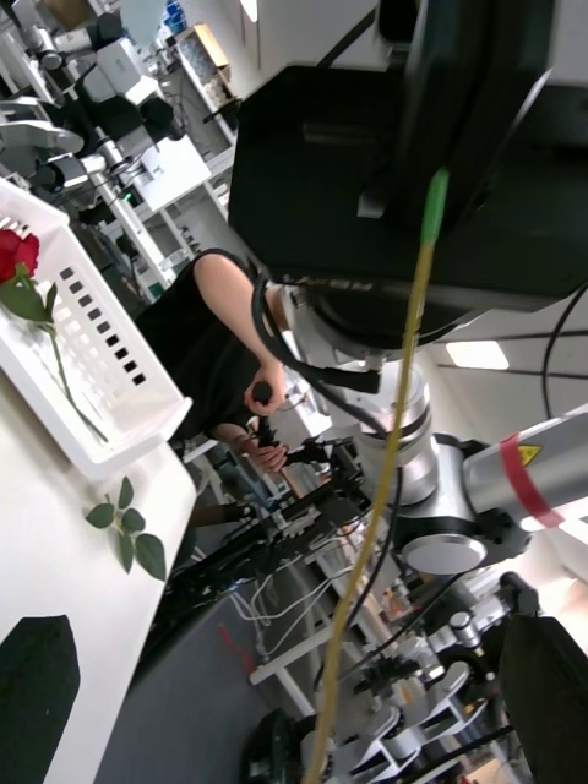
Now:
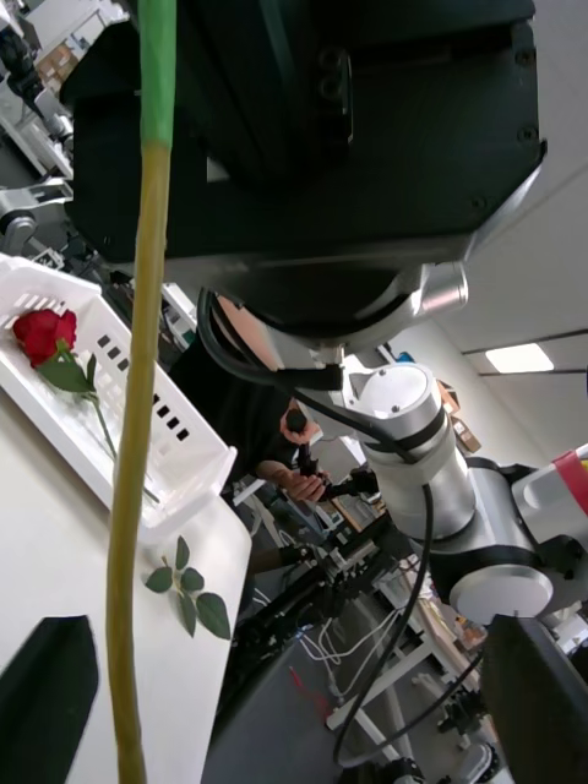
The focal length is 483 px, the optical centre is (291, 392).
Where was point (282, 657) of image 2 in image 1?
[214, 607]
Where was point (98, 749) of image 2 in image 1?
hidden
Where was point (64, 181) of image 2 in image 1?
[38, 103]
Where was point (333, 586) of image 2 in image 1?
[271, 544]
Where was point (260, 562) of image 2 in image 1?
[202, 517]
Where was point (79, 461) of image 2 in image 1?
[29, 388]
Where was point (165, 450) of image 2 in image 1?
[120, 392]
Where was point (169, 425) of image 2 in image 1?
[126, 368]
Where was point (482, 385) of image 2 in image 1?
[437, 375]
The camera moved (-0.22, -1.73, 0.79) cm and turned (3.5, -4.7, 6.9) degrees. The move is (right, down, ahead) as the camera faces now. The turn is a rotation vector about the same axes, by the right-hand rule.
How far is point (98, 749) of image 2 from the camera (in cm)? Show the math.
In image 1: hidden, so can't triangulate
Estimated depth ≈ 34.5 cm
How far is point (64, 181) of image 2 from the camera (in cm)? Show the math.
In image 1: (38, 103)
Lens distortion: small
Without the rotation = (38, 103) rotated by (-3.5, 4.7, -6.9) degrees = (65, 180)
Shift in x = 65 − 64 = 1 px, too small to triangulate
Estimated depth ≈ 203.9 cm
